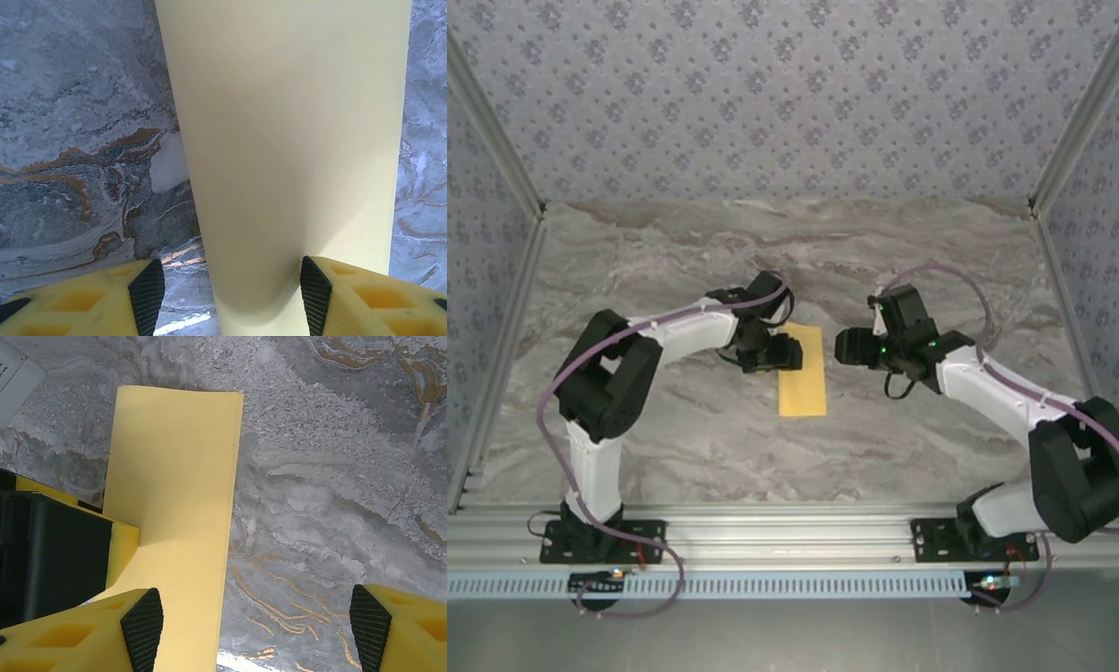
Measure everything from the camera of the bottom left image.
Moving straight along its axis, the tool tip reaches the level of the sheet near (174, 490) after 4.7 inches.
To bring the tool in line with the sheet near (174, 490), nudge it left.
